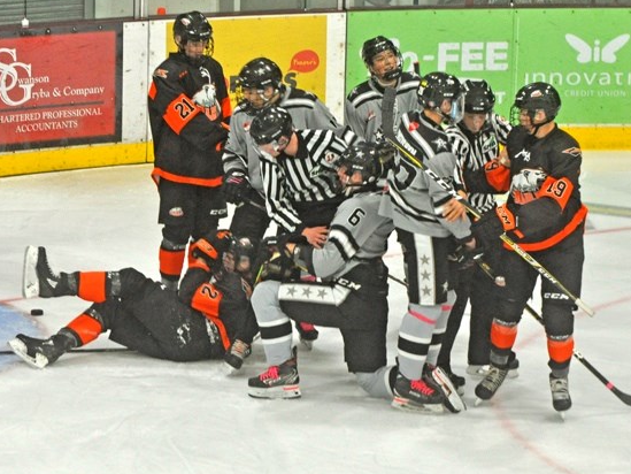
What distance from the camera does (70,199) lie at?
18889 millimetres

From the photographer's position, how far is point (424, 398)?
11354 millimetres

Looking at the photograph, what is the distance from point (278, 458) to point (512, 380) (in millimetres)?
2279

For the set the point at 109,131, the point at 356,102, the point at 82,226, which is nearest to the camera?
the point at 356,102

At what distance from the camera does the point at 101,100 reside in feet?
67.5

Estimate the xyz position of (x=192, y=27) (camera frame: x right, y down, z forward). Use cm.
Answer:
(-53, -90, 1326)

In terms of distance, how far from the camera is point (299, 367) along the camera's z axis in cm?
1263

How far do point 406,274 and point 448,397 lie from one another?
571mm

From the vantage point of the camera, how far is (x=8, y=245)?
16.7 m

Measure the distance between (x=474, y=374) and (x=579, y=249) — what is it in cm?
132

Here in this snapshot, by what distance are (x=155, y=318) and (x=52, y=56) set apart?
25.8ft

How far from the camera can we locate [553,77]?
23021 millimetres

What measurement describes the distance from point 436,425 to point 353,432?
35 cm

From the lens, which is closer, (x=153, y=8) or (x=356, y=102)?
(x=356, y=102)

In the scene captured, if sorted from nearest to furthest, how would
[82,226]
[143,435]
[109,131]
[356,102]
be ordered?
[143,435]
[356,102]
[82,226]
[109,131]

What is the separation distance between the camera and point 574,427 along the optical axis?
11412mm

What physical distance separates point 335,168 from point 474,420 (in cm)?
107

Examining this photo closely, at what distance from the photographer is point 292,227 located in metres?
12.0

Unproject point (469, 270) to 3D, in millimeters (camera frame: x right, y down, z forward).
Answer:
(600, 132, 11992)

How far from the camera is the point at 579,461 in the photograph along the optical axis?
10.6m

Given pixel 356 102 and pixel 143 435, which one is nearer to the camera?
pixel 143 435

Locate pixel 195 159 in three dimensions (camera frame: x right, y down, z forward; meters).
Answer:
(-0.53, -0.34, 13.65)

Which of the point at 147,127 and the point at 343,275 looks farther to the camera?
the point at 147,127
